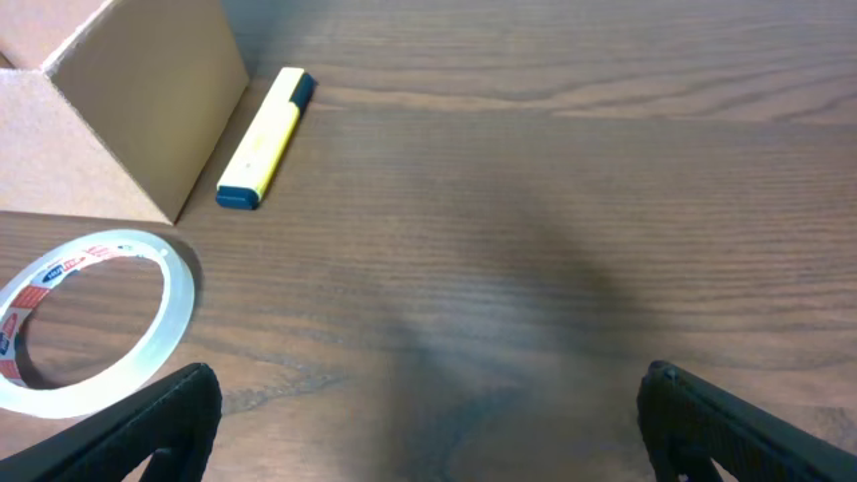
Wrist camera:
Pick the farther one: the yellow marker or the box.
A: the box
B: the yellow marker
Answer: B
